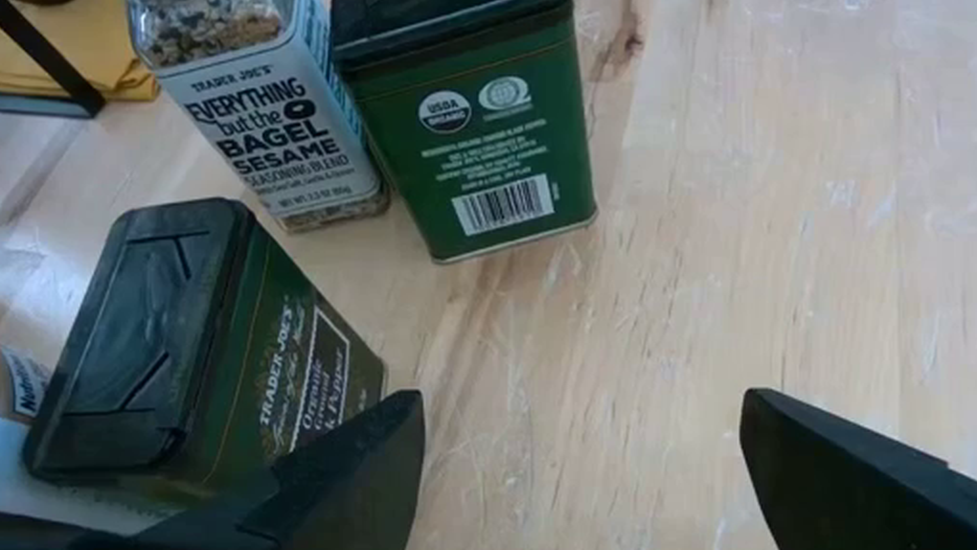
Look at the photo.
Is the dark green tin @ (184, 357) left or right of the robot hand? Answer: Left.
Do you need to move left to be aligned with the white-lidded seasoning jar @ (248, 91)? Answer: Yes.
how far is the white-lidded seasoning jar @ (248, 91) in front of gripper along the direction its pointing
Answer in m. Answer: 0.087m or so.
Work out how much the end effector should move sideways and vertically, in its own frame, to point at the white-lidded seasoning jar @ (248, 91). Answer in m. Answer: It's 0.085m left and 0.056m up.
